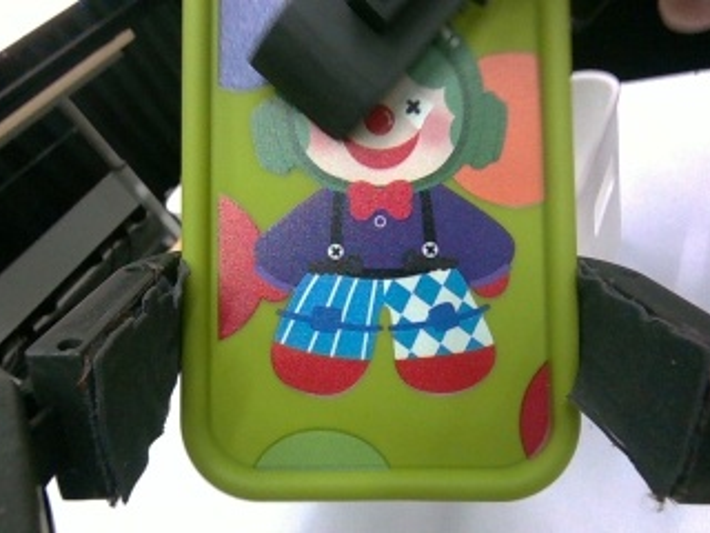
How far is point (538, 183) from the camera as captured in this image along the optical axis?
0.298 ft

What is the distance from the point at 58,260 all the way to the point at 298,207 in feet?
5.833

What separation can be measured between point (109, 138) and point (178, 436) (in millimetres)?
2062

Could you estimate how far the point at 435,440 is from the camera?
84 mm

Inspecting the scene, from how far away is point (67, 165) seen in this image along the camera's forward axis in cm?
169.4

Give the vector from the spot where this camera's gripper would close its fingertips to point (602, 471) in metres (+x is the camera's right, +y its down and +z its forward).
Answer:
(0.097, 0.076, 0.086)

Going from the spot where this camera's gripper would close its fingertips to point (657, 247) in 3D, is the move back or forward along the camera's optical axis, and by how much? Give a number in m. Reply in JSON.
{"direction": "forward", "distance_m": 0.148}

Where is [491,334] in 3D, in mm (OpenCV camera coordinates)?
(24, 12, 86)

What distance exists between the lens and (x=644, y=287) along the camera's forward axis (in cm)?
7.6

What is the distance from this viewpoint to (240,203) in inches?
3.45

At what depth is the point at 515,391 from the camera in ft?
0.279

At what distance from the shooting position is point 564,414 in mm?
85

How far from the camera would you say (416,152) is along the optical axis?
90mm

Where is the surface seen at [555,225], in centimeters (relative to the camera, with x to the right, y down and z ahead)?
(3.6, -0.7, 8.9)

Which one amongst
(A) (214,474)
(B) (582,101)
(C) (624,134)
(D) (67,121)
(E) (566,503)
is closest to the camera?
(A) (214,474)

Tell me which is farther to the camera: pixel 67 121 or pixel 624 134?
pixel 67 121

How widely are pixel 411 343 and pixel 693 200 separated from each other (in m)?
0.262

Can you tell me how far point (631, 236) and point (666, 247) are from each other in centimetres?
1.9

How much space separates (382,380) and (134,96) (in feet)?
7.692

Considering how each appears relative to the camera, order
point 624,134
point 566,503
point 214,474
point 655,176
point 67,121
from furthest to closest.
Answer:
point 67,121 → point 624,134 → point 655,176 → point 566,503 → point 214,474

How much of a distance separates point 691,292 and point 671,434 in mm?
212

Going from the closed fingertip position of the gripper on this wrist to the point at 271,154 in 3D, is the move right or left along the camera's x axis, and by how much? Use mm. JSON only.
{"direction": "left", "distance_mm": 19}

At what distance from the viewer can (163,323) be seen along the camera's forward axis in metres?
0.076

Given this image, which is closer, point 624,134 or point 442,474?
point 442,474

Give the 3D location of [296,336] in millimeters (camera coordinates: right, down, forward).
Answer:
(-11, 12, 85)

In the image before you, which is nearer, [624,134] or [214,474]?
[214,474]

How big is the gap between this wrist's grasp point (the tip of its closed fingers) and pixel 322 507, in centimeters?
16.8
